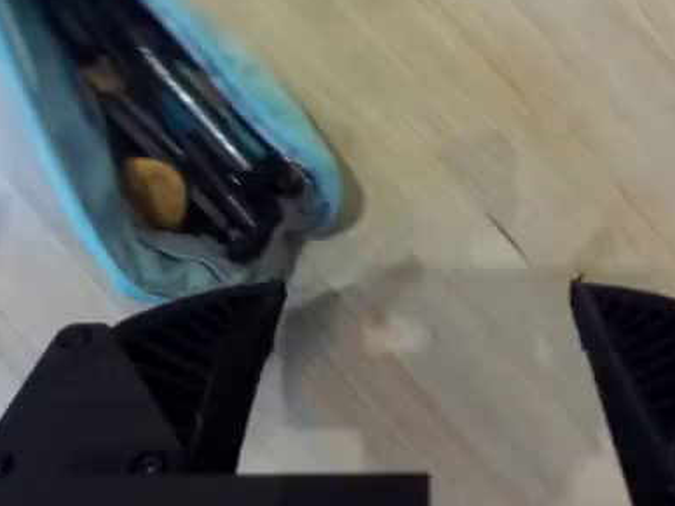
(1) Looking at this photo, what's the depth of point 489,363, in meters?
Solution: 0.345 meters
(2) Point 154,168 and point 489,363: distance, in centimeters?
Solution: 20.1 centimeters
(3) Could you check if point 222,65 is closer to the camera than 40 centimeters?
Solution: yes
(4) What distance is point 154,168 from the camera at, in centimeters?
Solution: 32.8 centimeters
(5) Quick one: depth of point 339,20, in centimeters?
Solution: 35.8 centimeters
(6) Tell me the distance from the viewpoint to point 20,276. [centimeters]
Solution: 36.9 centimeters
